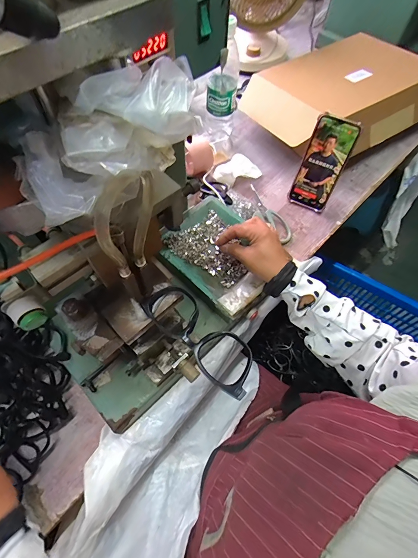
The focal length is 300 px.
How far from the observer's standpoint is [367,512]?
206 millimetres

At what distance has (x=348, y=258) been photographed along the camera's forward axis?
4.917 ft

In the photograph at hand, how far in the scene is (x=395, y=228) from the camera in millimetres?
954

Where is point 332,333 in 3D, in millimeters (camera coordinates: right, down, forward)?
(167, 74, 410)

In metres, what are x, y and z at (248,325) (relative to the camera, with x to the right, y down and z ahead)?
(0.069, 0.080, 0.525)

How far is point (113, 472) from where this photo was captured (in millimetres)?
395

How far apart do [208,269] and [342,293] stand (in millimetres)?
717

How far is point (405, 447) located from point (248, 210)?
0.46 m

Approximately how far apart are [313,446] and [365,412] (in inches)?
2.26

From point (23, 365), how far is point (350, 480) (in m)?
0.40

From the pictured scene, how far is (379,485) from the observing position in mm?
215

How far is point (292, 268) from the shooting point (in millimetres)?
424

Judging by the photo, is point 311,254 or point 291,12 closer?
point 311,254

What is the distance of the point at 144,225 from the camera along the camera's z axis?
22.9 cm

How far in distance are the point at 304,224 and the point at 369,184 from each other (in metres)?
0.19

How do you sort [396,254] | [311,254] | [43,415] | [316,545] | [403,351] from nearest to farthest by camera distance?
1. [316,545]
2. [403,351]
3. [43,415]
4. [311,254]
5. [396,254]

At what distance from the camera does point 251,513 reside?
244mm

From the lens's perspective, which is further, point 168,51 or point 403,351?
point 403,351

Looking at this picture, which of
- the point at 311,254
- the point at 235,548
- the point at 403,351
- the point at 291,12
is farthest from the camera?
the point at 291,12

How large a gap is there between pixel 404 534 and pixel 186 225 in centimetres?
44.4

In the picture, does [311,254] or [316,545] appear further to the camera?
[311,254]

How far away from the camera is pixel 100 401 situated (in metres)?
0.41

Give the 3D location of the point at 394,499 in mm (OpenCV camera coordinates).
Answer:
(125, 149, 205)
